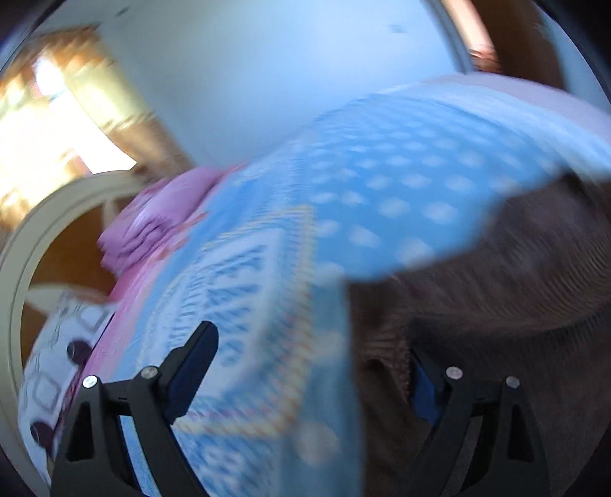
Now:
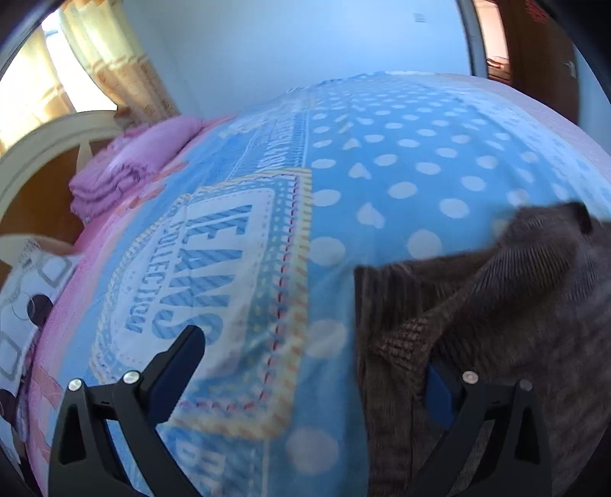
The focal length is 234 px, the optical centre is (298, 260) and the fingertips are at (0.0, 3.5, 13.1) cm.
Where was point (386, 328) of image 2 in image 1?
[372, 331]
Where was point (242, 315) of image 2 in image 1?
[260, 337]
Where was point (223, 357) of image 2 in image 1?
[244, 372]
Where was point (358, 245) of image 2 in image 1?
[355, 265]
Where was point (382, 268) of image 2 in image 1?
[373, 281]
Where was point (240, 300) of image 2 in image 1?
[259, 325]
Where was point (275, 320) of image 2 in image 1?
[286, 338]
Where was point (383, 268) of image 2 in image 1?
[375, 281]
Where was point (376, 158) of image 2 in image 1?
[369, 183]
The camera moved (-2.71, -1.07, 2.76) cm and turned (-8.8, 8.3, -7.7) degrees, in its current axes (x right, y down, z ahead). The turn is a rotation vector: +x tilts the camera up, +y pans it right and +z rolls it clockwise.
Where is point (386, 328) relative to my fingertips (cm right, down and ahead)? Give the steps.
Match in image 1: (372, 331)
Lens distortion: small
Corrected for the turn = (372, 331) rotated by (8.8, -8.3, 7.7) degrees = (327, 298)
Disparity in x = 327 - 386 = -59 px
Pixels from centre = 327 - 298 = 29 px
Depth = (focal length · move right - pixels from centre · move ahead) / disparity = (234 · (-2.71) - 29 · 2.76) / (-59) = (-634.14 - 80.04) / (-59) = -714.18 / (-59) = 12.1 cm
Right of the camera ≈ 4.9 cm
Down from the camera ≈ 3.9 cm
Offset = (right, down, depth) - fingertips = (4.9, 3.9, 12.1) - (0.0, 3.5, 13.1) = (4.9, 0.4, -1.0) cm
Between the fingers? maybe
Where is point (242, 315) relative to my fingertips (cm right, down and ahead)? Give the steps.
Match in image 1: (260, 337)
Lens distortion: small
Corrected for the turn = (260, 337) rotated by (8.8, -8.3, 7.7) degrees = (218, 293)
Disparity in x = 218 - 242 = -24 px
Pixels from centre = 218 - 298 = -80 px
Depth = (focal length · move right - pixels from centre · move ahead) / disparity = (234 · (-2.71) - (-80) · 2.76) / (-24) = (-634.14 - (-220.8)) / (-24) = -413.34 / (-24) = 17.2 cm
Right of the camera ≈ -4.3 cm
Down from the camera ≈ 4.3 cm
Offset = (right, down, depth) - fingertips = (-4.3, 4.3, 17.2) - (0.0, 3.5, 13.1) = (-4.3, 0.8, 4.1) cm
Between the fingers? no
